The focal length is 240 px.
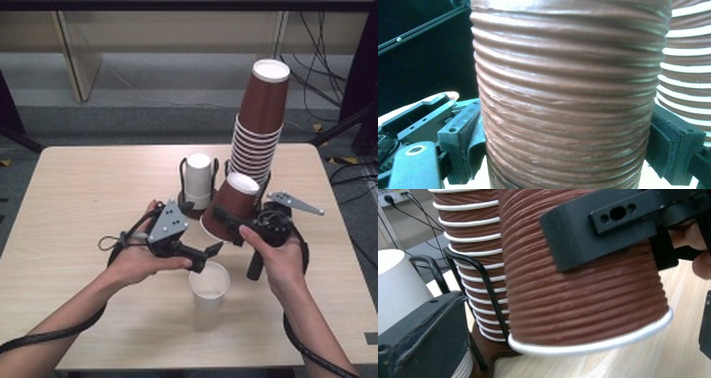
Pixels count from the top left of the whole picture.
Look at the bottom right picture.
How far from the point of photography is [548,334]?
9.1cm

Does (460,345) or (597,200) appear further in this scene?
(460,345)

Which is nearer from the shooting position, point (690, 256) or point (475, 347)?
point (690, 256)

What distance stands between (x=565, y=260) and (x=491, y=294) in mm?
167

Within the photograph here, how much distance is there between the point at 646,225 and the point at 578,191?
0.03 meters

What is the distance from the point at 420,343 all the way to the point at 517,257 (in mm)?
44

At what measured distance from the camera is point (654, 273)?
0.09 m

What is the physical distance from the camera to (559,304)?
0.09 meters

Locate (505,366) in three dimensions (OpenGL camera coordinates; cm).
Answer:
(-4.3, -9.2, -27.2)

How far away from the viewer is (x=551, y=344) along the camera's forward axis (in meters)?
0.09

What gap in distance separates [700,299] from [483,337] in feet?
0.95

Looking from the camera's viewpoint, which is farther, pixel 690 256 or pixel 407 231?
pixel 407 231

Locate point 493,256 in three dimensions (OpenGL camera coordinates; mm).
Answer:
(-46, 25, -224)

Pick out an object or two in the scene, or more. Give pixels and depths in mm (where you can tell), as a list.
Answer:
- wire holder (497, 300)
- brown cup (582, 303): 85 mm

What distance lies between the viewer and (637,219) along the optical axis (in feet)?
0.24

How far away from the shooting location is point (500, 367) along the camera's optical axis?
0.27m

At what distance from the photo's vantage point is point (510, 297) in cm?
11.8

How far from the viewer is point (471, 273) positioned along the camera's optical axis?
240 millimetres
